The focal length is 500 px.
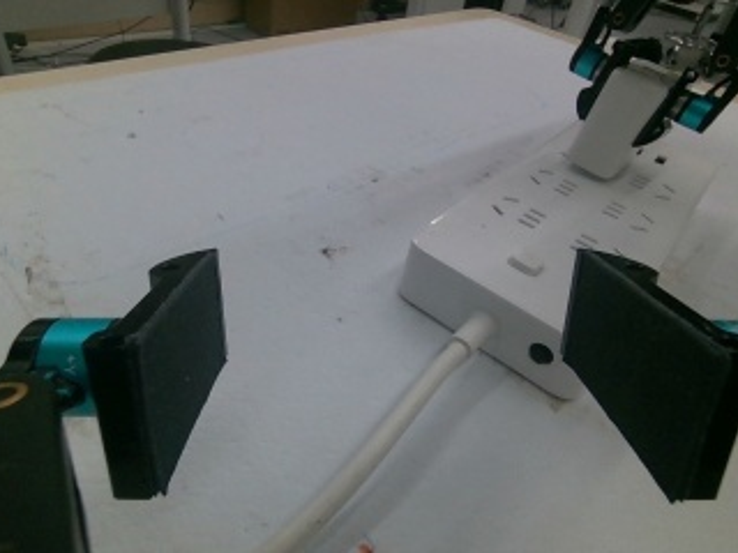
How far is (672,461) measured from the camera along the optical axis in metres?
0.078

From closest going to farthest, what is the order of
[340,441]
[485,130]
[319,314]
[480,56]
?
[340,441], [319,314], [485,130], [480,56]

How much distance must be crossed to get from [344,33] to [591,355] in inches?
19.26

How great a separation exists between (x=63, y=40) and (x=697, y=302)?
94.85 inches

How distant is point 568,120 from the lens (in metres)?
0.409

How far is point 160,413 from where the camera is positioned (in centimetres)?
7.3

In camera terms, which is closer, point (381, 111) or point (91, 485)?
point (91, 485)

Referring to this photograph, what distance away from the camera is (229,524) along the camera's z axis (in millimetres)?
143

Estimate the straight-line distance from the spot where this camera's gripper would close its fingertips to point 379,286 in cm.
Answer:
11.4

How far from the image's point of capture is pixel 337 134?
33.4cm

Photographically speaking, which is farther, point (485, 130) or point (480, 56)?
point (480, 56)

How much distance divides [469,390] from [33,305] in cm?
17.3

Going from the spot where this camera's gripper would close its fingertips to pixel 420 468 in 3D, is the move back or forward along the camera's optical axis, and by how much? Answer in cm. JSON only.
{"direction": "forward", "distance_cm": 5.1}

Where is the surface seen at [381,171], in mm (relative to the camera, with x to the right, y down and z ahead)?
(7, -64, 305)

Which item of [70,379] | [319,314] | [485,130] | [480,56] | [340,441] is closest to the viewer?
[70,379]

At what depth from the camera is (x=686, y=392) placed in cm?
7.5

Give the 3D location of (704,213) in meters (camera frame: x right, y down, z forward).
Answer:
(0.213, -0.040, 0.324)

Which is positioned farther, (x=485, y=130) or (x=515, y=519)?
(x=485, y=130)

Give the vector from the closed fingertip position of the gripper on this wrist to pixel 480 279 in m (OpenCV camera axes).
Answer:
(0.037, -0.006, 0.080)

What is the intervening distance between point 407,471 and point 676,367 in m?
0.105

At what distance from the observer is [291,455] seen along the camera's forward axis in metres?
0.162

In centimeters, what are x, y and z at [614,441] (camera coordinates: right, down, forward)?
(8.9, 6.0, 18.4)

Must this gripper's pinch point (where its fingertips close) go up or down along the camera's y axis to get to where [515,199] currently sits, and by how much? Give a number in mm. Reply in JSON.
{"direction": "up", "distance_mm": 45}

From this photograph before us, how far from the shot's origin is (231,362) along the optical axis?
185 mm

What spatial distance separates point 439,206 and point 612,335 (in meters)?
0.199

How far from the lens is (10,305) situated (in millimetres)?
189

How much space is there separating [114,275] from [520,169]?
20.6 centimetres
